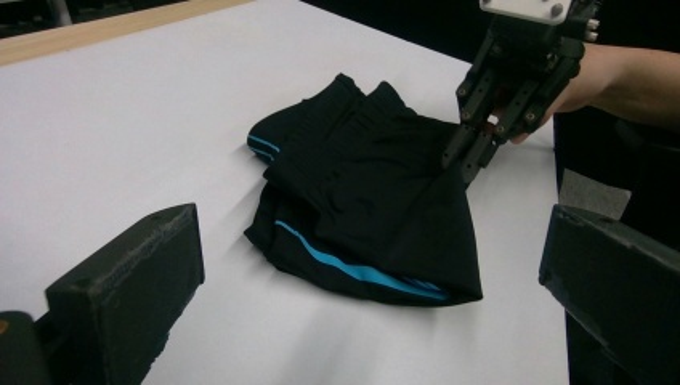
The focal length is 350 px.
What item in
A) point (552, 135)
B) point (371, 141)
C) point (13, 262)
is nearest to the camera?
point (13, 262)

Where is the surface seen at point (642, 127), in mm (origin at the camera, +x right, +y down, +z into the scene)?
(343, -74, 392)

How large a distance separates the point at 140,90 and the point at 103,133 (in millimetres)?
74

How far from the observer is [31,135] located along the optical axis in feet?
0.866

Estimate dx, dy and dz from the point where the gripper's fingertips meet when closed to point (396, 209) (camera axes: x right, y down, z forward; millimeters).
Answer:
(33, 5, 148)

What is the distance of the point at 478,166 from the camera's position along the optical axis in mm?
272

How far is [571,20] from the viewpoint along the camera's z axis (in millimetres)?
241

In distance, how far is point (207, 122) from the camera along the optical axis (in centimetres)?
32.0

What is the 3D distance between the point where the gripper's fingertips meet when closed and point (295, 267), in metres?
0.118

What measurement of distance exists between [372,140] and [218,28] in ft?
1.017

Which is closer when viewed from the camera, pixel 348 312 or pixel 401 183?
pixel 348 312

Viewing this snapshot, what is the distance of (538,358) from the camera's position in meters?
0.214

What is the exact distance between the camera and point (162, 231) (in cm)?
6.7

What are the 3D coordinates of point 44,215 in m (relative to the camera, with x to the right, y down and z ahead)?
(-0.186, 0.014, 0.217)

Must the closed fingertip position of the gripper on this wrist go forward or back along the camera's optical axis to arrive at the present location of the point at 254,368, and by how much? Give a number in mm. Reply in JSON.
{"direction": "forward", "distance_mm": 65}

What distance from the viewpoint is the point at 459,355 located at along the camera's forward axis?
20.6 cm

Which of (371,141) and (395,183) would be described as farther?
(371,141)

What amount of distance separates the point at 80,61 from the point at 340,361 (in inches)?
15.02

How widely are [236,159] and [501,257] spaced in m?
0.227

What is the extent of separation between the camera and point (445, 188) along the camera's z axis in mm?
261

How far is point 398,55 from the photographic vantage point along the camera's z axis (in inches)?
21.08

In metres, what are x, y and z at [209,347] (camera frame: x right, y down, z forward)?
(-0.069, 0.081, 0.181)

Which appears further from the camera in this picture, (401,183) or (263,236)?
(401,183)

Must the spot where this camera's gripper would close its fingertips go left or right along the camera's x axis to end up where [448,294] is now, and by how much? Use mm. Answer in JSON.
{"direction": "right", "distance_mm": 58}

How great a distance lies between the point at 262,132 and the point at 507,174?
9.74 inches

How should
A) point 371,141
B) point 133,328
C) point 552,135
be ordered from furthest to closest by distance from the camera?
point 552,135 → point 371,141 → point 133,328

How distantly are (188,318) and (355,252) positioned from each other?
0.104m
